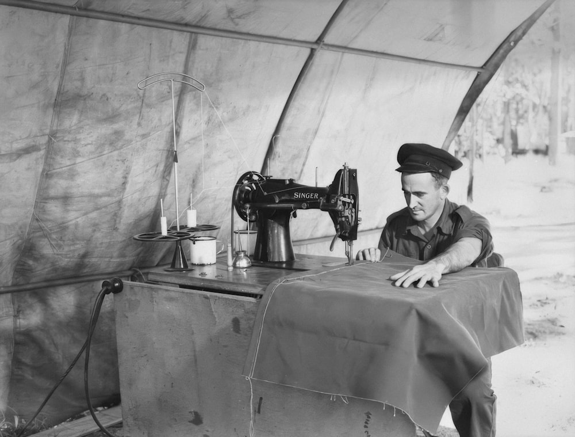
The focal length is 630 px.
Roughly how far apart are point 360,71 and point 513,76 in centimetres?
192

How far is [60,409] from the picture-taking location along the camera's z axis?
10.0 ft

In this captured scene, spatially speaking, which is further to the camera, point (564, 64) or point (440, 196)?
point (564, 64)

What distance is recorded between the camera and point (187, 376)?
7.29 feet

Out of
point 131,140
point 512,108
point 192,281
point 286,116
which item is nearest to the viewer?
point 192,281

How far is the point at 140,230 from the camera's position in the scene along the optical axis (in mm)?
3154

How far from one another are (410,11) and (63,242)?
2.10 m

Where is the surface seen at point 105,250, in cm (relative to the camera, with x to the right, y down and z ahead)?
(-88, 16, 307)

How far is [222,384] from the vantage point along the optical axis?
213 cm

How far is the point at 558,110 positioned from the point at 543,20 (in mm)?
698

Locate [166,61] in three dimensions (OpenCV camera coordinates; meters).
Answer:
(-0.52, -0.67, 2.70)

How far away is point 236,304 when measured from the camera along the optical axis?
2051 mm

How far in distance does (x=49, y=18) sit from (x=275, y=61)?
118cm

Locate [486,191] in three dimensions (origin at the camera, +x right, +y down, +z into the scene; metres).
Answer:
(1.66, -0.23, 5.27)

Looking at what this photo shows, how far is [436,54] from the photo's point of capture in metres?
3.94

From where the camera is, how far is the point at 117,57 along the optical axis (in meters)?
2.52

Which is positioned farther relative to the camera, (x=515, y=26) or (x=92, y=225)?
(x=515, y=26)

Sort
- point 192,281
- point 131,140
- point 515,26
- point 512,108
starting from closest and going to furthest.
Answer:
point 192,281 < point 131,140 < point 515,26 < point 512,108

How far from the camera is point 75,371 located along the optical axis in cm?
311

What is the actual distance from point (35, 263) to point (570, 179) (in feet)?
13.0

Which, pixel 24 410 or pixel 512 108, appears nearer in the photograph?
pixel 24 410

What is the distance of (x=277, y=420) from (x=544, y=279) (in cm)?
371

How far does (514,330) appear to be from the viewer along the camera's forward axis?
2057 millimetres
